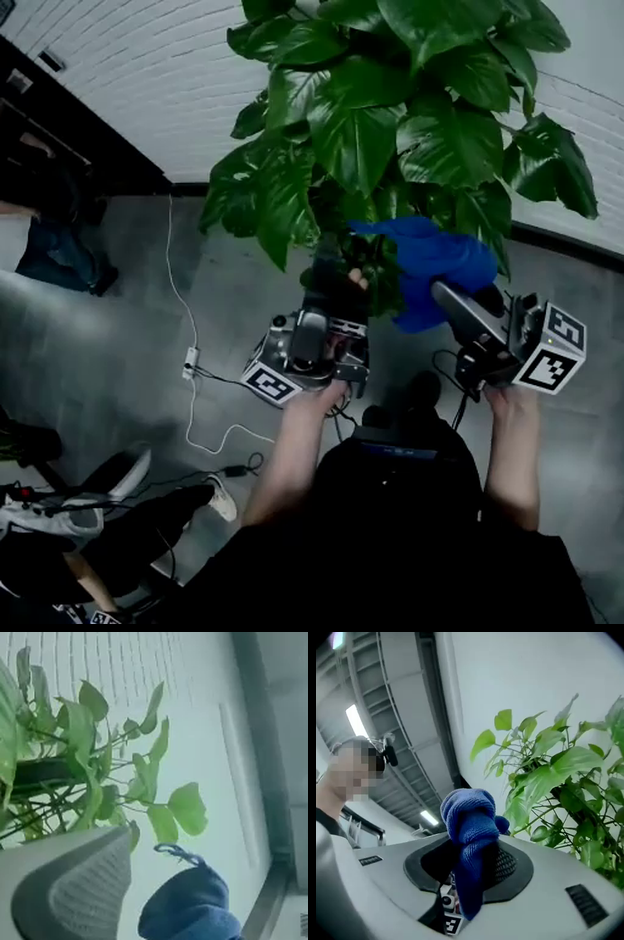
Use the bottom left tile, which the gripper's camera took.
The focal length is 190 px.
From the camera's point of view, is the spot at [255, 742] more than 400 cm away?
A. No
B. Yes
A
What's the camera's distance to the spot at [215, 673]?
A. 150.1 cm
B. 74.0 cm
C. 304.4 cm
A
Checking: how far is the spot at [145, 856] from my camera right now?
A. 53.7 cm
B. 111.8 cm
B
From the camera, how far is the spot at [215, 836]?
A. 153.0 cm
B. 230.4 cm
A
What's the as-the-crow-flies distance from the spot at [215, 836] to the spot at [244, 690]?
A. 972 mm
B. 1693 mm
B
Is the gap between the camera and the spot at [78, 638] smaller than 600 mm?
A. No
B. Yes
A
